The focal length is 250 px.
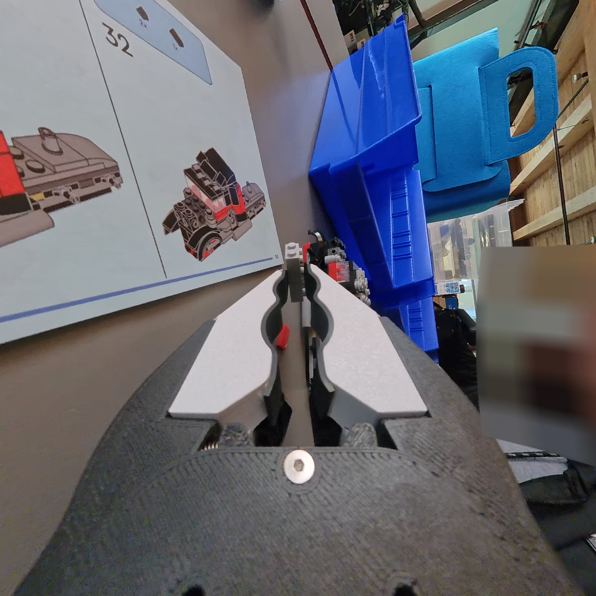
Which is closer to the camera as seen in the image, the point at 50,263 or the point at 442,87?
the point at 50,263

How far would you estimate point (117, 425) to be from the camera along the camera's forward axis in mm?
62

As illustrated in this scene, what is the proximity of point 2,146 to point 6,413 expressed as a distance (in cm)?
6.5

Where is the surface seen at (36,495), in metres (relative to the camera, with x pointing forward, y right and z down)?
(0.062, -0.065, 0.049)

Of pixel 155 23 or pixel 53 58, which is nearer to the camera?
pixel 53 58

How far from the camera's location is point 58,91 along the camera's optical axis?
7.3 centimetres

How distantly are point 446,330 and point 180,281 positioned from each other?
0.69 m

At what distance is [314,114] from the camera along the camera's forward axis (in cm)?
28.4

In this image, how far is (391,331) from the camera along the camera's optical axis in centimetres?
9.0

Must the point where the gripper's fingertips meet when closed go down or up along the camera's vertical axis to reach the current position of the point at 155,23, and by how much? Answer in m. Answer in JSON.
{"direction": "up", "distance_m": 0.101}

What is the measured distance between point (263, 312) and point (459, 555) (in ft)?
0.26

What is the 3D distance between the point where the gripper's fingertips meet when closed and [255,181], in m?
0.07

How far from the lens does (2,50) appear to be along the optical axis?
2.51 inches

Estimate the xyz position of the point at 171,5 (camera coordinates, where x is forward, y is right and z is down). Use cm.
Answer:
(11.5, -5.8, -13.4)

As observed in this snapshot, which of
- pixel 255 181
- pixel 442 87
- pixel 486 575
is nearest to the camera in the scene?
pixel 486 575

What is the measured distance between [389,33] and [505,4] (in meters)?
5.70

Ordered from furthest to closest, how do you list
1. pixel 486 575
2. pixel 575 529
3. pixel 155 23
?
1. pixel 575 529
2. pixel 155 23
3. pixel 486 575

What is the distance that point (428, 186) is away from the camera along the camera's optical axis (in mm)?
534

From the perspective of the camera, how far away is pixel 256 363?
0.255ft

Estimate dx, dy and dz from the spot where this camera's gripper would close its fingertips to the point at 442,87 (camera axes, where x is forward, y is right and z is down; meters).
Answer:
(0.349, 0.290, -0.405)

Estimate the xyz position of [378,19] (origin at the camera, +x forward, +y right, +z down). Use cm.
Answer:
(256.8, 83.0, -286.4)

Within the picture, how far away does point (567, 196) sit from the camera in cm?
447.2

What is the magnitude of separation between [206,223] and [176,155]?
0.03m

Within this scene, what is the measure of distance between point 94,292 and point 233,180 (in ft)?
0.31

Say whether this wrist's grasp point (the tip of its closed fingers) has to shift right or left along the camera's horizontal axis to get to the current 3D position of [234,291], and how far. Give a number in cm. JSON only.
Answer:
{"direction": "left", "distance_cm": 3.4}

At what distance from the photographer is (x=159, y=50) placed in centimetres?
10.6

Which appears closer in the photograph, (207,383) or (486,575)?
(486,575)
